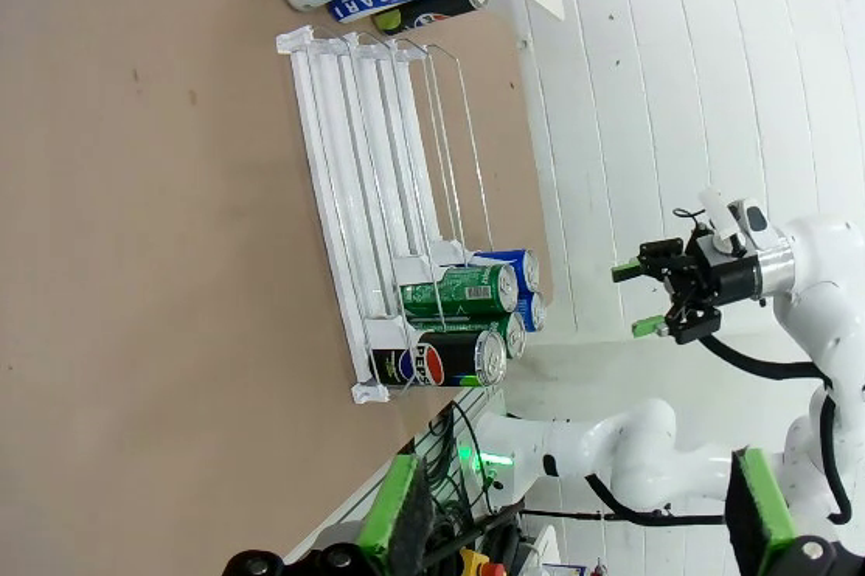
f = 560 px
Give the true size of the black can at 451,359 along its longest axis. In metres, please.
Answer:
The longest side of the black can at 451,359 is approximately 0.139 metres.
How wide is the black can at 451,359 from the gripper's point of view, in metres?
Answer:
In reality, the black can at 451,359 is 0.052 metres wide.
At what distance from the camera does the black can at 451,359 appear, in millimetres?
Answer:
The black can at 451,359 is at a depth of 531 millimetres.
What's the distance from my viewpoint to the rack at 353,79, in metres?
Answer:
From the viewpoint of this photo, the rack at 353,79 is 0.573 metres away.
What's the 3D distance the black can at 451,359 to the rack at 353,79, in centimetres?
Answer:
The direct distance between the black can at 451,359 and the rack at 353,79 works out to 31.8 centimetres.
